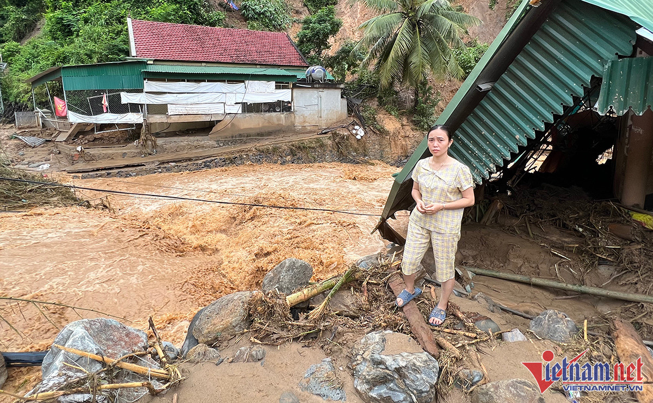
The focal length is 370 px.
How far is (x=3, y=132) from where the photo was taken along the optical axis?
18.7 meters

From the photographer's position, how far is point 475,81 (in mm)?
4035

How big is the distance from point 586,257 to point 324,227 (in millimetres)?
5420

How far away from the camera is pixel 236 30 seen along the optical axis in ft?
63.7

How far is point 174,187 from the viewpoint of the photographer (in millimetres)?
12711

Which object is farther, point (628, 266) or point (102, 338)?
point (628, 266)

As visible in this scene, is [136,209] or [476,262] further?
[136,209]

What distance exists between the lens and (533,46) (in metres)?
3.80

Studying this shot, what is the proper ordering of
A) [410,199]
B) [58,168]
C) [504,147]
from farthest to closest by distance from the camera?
[58,168] > [410,199] > [504,147]

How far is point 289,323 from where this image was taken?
326cm

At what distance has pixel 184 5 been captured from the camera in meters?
22.1

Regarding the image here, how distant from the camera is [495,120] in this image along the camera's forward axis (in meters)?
4.20

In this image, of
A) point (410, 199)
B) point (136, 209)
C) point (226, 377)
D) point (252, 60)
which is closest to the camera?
point (226, 377)

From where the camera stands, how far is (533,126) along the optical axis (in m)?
3.89

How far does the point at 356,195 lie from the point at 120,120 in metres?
9.89

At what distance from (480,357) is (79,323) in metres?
3.23

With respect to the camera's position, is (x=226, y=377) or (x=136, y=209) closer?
(x=226, y=377)

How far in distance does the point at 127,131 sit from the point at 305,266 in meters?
15.7

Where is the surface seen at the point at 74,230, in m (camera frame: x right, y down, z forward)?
(-5.55, 0.64, 8.10)

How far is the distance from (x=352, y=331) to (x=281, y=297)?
2.44ft

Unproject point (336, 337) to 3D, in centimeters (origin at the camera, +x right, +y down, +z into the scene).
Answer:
(8, 116, 314)

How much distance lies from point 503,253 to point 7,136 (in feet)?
73.4

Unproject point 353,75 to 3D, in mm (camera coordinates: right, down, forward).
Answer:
(1886, -8819, 25766)
